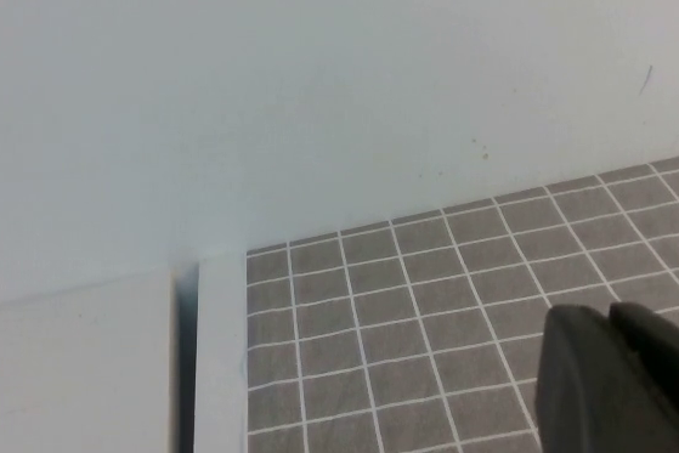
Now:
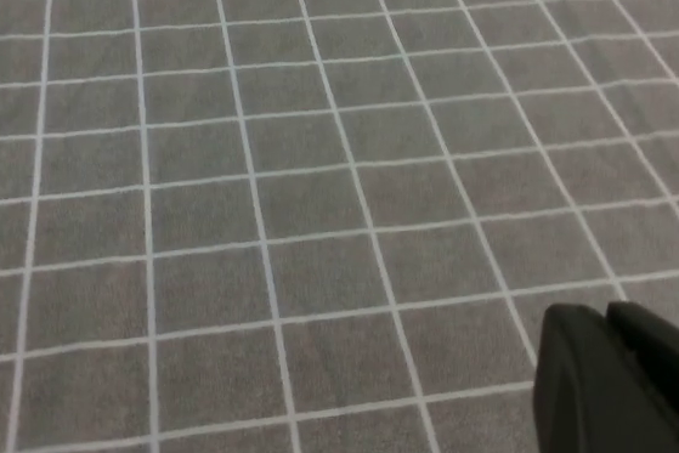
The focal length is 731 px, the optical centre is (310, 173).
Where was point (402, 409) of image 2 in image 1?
out of view
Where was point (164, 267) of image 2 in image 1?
out of view
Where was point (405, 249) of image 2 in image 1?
out of view
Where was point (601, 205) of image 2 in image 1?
out of view
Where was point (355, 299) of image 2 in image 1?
out of view
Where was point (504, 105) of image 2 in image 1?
hidden
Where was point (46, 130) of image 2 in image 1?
out of view
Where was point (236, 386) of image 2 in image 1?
out of view
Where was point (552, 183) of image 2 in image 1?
out of view
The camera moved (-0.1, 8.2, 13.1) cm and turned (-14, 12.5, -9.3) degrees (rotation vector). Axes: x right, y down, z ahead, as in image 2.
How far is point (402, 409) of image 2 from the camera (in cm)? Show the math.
In image 1: out of view, so can't triangulate
Estimated depth ≈ 28.3 cm
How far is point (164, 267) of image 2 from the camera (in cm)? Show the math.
In image 1: out of view, so can't triangulate
Estimated depth ≈ 31.9 cm
